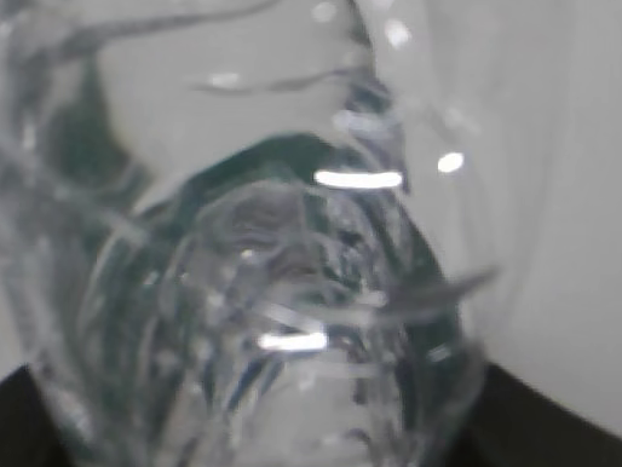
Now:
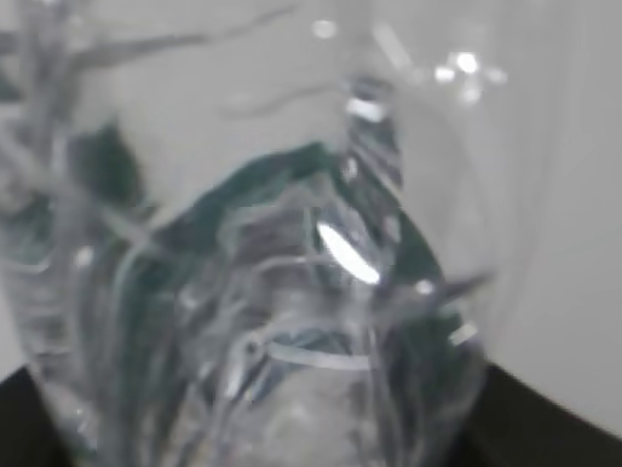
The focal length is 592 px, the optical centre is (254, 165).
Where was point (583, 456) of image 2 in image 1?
on the gripper
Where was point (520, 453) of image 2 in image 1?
on the gripper
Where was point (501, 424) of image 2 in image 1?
on the gripper
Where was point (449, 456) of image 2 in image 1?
on the gripper
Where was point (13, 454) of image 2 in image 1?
on the gripper
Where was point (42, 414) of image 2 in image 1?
on the gripper
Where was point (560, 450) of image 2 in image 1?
on the gripper
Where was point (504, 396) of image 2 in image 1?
on the gripper
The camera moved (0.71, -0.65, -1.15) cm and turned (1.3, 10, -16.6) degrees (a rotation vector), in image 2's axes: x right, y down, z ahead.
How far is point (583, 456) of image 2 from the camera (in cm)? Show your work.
Match in image 1: it moves with the camera, so can't triangulate
Depth ≈ 6.1 cm
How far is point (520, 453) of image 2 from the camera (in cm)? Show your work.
Match in image 1: it moves with the camera, so can't triangulate
Depth ≈ 6.2 cm
